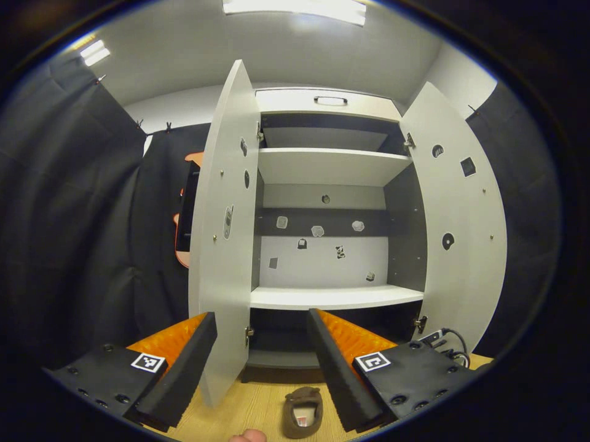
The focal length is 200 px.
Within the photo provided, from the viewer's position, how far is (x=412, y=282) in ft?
1.64

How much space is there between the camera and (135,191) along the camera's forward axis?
29.07 inches

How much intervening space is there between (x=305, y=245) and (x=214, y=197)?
53.3 cm

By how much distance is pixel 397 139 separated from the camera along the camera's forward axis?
0.56 m

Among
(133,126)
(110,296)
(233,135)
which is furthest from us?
(133,126)

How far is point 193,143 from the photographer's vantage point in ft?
3.10

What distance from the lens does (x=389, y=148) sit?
2.075ft

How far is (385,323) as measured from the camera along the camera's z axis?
1.945ft

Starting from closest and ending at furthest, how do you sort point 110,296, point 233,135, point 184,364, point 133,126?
point 184,364
point 233,135
point 110,296
point 133,126

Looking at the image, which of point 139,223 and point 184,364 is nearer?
point 184,364

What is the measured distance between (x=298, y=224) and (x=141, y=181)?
33.13 inches

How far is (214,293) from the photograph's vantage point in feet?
0.73

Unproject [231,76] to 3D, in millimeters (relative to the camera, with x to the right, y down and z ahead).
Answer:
(-102, -313, 260)

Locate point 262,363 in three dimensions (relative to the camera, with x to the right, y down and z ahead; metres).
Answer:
(-0.070, 0.458, 0.412)

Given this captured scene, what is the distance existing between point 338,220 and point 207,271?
23.73 inches

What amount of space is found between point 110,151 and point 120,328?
93.9 cm

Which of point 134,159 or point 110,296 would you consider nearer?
point 110,296

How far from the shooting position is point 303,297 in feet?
1.65

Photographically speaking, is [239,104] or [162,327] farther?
[162,327]

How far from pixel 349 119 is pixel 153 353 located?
2.343ft

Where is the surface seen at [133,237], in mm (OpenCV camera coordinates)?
(-752, 86, 696)

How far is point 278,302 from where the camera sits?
0.43 m

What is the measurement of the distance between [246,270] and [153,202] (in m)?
0.78
